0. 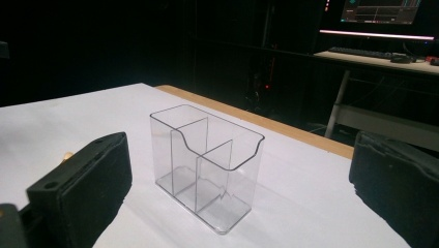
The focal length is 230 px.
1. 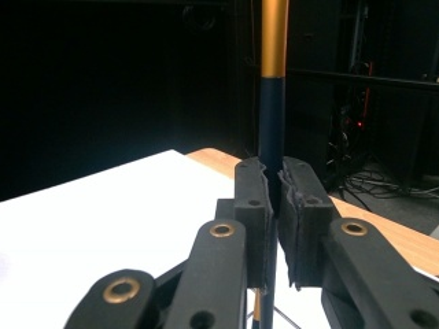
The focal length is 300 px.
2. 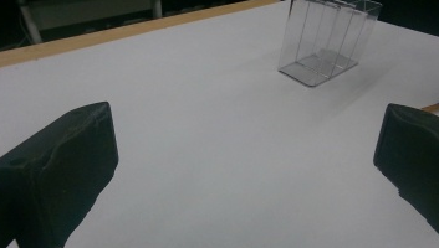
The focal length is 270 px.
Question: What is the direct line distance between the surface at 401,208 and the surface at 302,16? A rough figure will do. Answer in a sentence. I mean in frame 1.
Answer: Measured point to point, the surface at 401,208 and the surface at 302,16 are 1128 mm apart.

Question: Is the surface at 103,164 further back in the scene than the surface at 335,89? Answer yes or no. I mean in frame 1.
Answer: No.

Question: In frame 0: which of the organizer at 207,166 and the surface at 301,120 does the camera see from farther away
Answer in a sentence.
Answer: Of the organizer at 207,166 and the surface at 301,120, the one farther from the camera is the surface at 301,120.

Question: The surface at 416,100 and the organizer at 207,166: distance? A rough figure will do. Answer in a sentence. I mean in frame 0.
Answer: The real-world distance between the surface at 416,100 and the organizer at 207,166 is approximately 1863 mm.

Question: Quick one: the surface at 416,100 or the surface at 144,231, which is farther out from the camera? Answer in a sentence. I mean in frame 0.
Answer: Comparing the surface at 416,100 and the surface at 144,231, the more distant object is the surface at 416,100.

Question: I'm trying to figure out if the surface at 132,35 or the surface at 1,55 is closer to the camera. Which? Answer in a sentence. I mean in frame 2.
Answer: For the surface at 132,35 versus the surface at 1,55, closer to the camera is the surface at 1,55.

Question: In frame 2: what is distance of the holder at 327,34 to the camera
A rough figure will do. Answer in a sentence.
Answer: The distance from the camera to the holder at 327,34 is 305 mm.

